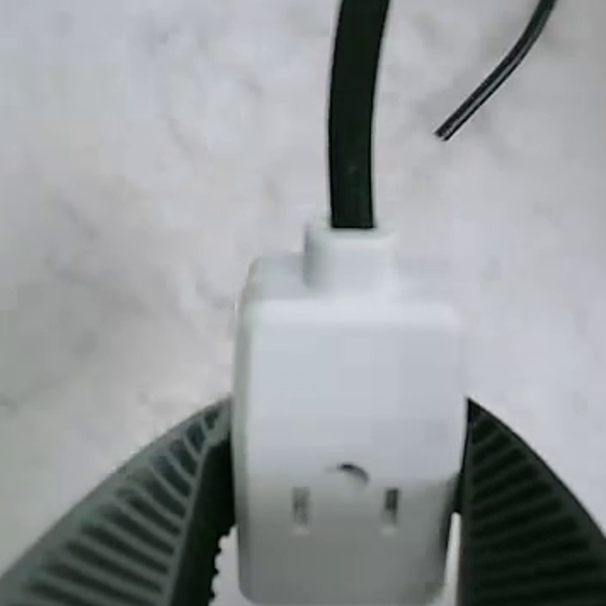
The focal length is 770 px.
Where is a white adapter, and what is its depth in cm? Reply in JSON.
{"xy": [348, 368], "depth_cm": 10.6}
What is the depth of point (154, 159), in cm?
20.9
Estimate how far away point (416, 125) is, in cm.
20.2
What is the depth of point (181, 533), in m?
0.095
